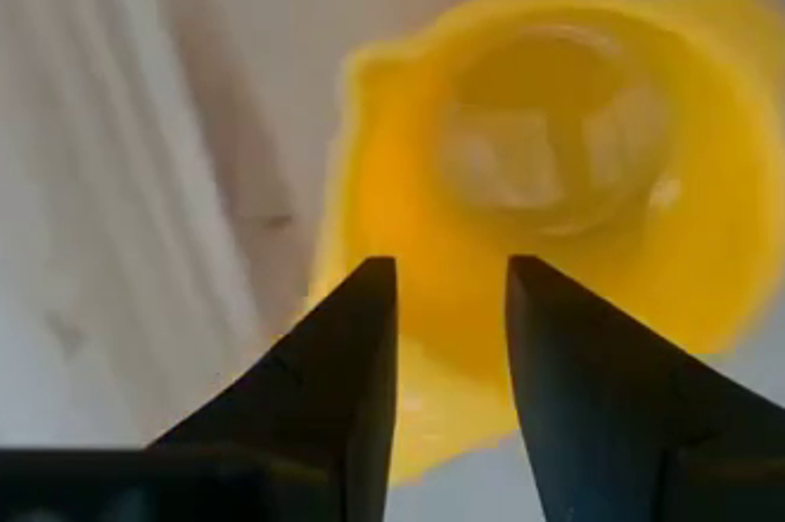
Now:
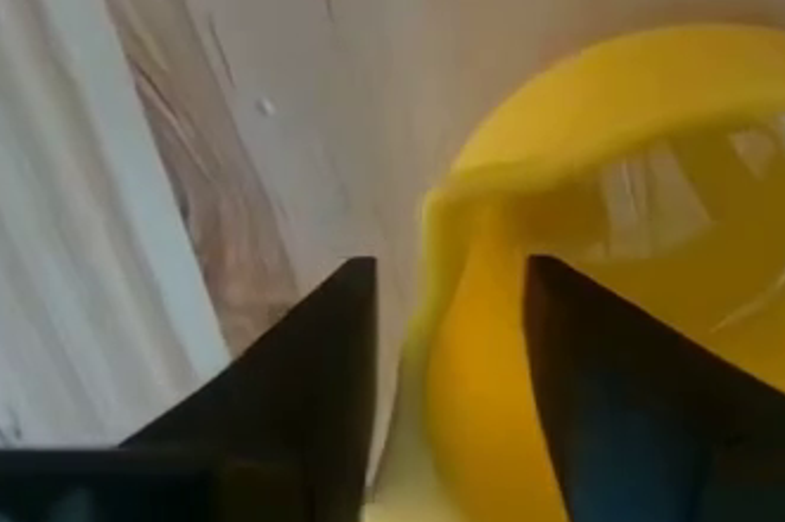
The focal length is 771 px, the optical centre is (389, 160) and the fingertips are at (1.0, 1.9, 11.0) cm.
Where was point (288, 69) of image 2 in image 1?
[280, 41]
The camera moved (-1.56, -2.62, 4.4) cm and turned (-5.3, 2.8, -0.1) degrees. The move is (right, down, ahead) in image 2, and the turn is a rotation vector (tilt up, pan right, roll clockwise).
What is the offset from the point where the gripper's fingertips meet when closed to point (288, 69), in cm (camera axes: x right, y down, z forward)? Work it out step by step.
In image 1: (280, 41)
Lens distortion: small
Without the rotation = (280, 41) rotated by (5.3, -2.8, 0.1) degrees = (239, -35)
Shift in y = -35 - 69 = -104 px
Pixels from centre = -35 - 160 = -195 px
Depth = (focal length × move down - pixels from centre × move ahead) / shift = (771 × (-2.62) - (-195) × 4.4) / (-104) = (-2020.02 - (-858)) / (-104) = -1162.02 / (-104) = 11.2 cm
Right of the camera = (x - centre x) × depth / focal length = (288 - 389) × 11.2 / 771 = -1.5 cm
Down from the camera = (y - centre y) × depth / focal length = (69 - 160) × 11.2 / 771 = -1.3 cm
From the fingertips = (right, down, depth) - fingertips = (-1.5, -1.3, 11.2) - (1.0, 1.9, 11.0) = (-2.5, -3.2, 0.2) cm
Between the fingers? no
